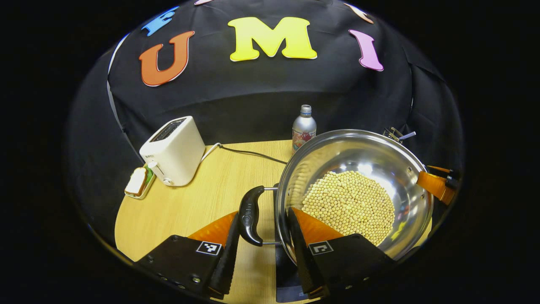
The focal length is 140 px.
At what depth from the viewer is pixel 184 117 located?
1.278 feet

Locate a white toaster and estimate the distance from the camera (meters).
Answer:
[175,150], 0.290 meters

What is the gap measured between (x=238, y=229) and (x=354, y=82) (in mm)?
690

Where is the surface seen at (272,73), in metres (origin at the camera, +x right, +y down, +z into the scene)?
(0.013, -0.356, 0.435)

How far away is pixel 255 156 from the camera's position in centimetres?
42.5

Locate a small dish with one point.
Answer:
(137, 182)

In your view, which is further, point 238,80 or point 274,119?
point 274,119

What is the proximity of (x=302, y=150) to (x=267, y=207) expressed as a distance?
0.177 m

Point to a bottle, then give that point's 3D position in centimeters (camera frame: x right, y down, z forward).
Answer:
(304, 127), at (8.3, -7.3, 30.2)

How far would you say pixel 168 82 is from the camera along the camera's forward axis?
0.372 m

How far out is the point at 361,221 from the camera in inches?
5.85

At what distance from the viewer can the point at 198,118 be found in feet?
1.665

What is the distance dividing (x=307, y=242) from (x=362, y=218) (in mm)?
148

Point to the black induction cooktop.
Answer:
(287, 270)

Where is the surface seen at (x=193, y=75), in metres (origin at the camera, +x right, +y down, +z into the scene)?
(-0.302, -0.361, 0.388)

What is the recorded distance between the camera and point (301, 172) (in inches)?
7.57

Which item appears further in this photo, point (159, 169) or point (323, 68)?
point (323, 68)

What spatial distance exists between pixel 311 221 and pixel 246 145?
0.396 m

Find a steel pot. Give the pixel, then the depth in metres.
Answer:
(363, 153), 0.209 metres

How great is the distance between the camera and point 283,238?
0.105m

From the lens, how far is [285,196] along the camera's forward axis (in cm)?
14.4

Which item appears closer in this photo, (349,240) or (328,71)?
(349,240)
